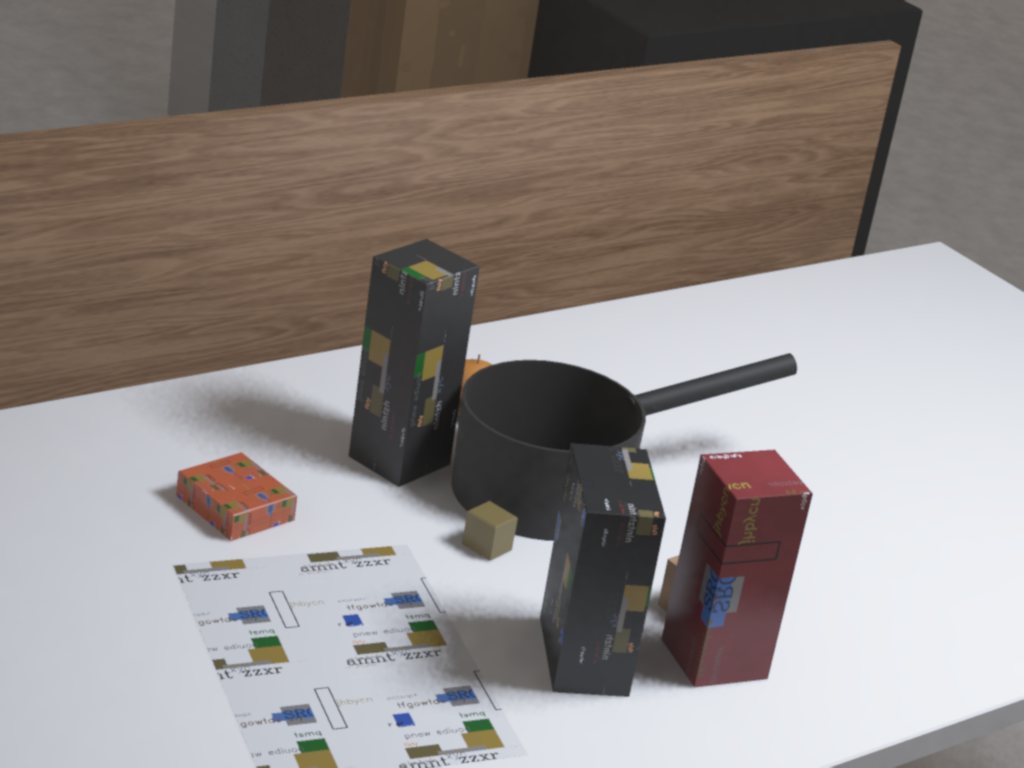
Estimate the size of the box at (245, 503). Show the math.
Real size ≈ 9.1 cm
Edges: (197, 465), (274, 526)
Size in the image = √((274 - 197)² + (526 - 465)²) = 98 px
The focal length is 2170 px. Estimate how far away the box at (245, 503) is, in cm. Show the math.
Depth = focal length · real size / size in the image = 2170 · 9.1 / 98 = 201.5 cm
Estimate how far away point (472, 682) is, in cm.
174.3
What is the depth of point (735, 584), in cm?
173.8
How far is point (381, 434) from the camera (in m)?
1.99
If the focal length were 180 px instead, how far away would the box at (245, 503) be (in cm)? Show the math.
Depth = focal length · real size / size in the image = 180 · 9.1 / 98 = 16.7 cm
